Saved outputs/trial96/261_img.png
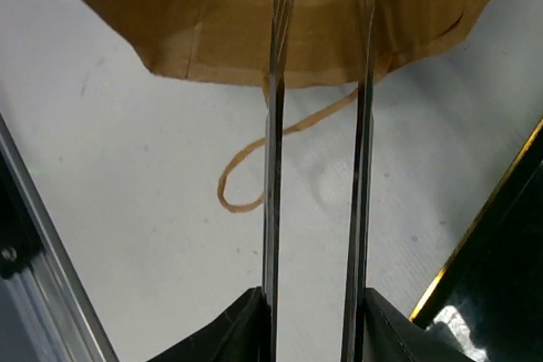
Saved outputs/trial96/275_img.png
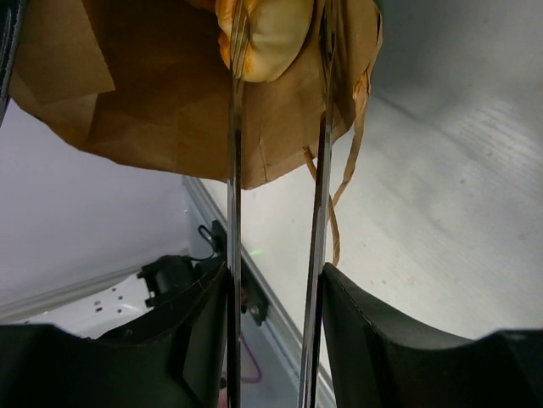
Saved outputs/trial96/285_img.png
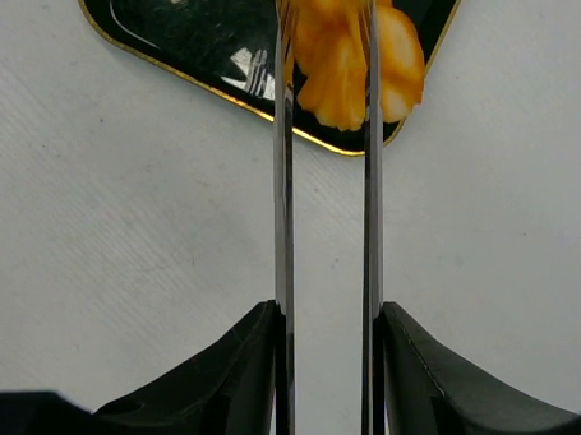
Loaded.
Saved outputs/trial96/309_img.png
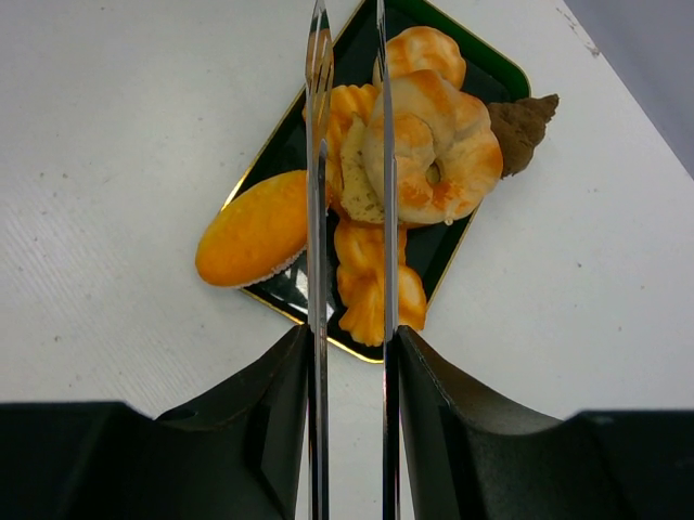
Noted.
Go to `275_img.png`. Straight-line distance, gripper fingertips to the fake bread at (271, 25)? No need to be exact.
12 cm
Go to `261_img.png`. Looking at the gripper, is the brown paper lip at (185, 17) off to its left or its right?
Left
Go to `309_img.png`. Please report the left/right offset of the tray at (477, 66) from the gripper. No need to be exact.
Right: 12 cm
